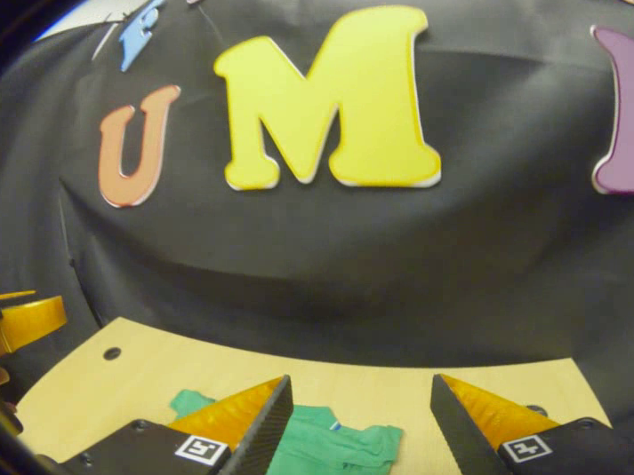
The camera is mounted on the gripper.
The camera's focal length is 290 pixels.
(1) Camera distance of the point at (374,127)?
A. 50.6 cm
B. 75.0 cm
C. 34.2 cm
D. 110.9 cm
Solution: C.
(2) Camera distance of the point at (463,237)?
A. 22.2 cm
B. 34.5 cm
Solution: B.
(3) Camera distance of the point at (365,175)?
A. 36.8 cm
B. 60.6 cm
Solution: A.
(4) Camera distance of the point at (235,168)?
A. 84.3 cm
B. 44.3 cm
Solution: B.
